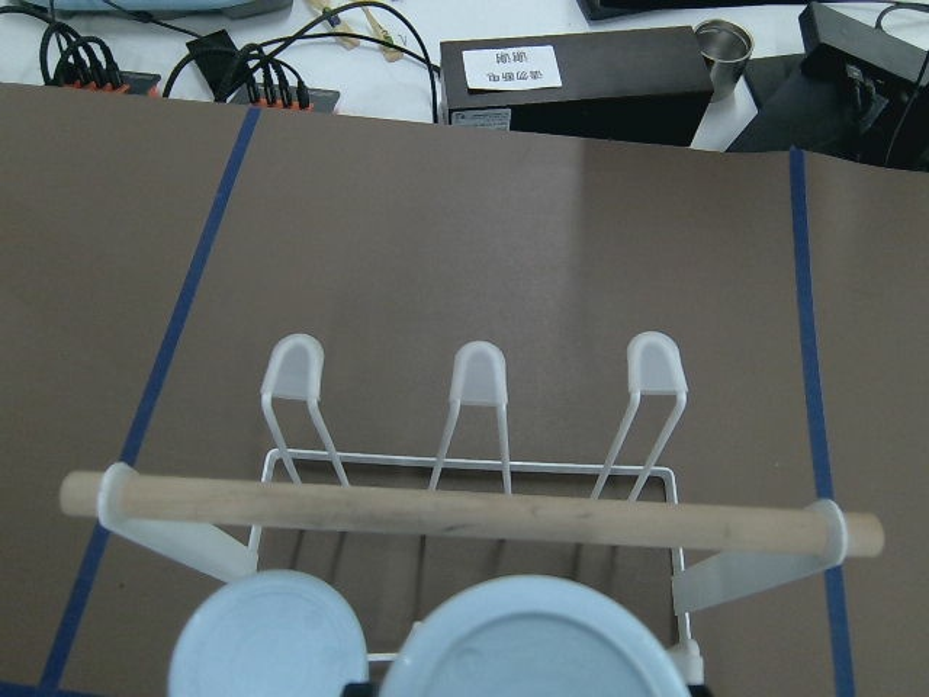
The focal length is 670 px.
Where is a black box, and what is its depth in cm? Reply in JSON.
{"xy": [636, 86], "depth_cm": 56.2}
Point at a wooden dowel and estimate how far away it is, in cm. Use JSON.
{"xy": [308, 507], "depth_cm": 20.4}
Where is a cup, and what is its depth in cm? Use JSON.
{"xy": [727, 44], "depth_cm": 60.1}
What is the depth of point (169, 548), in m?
0.244
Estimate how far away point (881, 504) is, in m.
0.380
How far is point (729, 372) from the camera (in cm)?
41.4
